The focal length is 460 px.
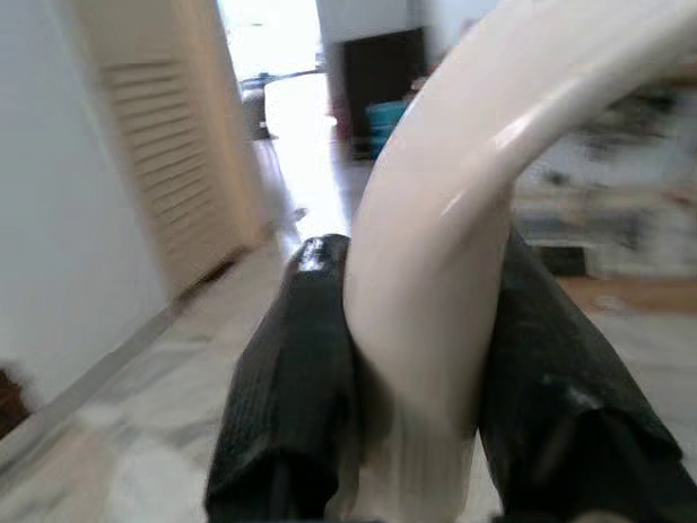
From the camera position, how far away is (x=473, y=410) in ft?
0.22

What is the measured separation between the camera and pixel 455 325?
0.188ft

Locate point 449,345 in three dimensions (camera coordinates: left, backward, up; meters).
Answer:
(-0.013, -0.059, -0.011)

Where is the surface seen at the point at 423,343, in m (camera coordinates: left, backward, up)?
(-0.010, -0.058, -0.010)

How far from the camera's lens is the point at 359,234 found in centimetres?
6.0

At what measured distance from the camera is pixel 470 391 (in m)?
0.07

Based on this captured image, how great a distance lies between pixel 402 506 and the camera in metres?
0.08

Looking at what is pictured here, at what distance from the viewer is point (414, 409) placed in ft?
0.21

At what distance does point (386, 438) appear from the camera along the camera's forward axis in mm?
68

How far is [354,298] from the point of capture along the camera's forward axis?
61 millimetres

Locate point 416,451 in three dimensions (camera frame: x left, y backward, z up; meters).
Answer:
(-0.010, -0.069, -0.029)

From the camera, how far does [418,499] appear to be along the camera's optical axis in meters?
0.08
